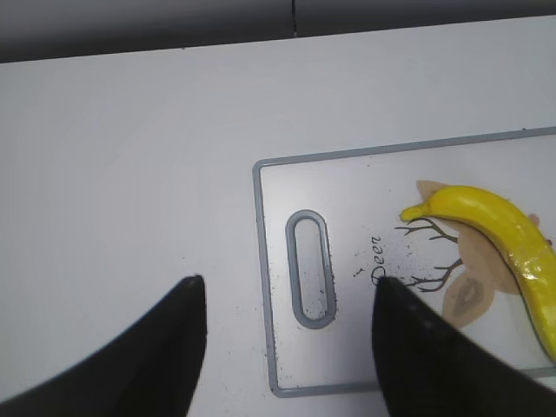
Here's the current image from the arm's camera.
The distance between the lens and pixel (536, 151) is forty-one centimetres.
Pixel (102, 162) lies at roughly forty-five centimetres from the camera.
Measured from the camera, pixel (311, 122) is forty-four centimetres away.
